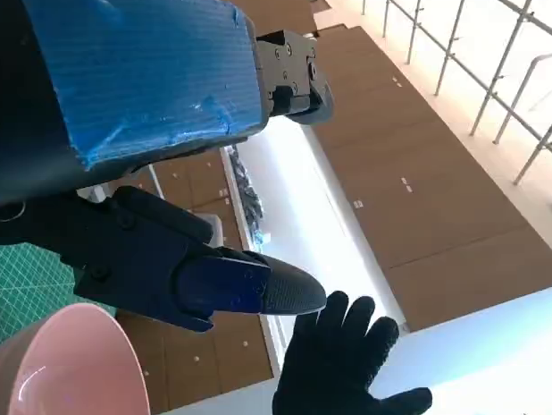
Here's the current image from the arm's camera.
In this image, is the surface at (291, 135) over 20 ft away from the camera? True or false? False.
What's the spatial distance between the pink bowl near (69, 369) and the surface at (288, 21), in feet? About 14 ft.
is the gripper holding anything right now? no, there's nothing between its fingers.
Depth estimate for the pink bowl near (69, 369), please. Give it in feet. About 1 ft.
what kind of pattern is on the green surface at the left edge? it has a grid of thin, light lines on it.
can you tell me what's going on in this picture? a dark robot gripper with blue tape on it is seen up close at a tilted angle, with a black-gloved hand, a pink bowl-like container and brown cabinets around it.
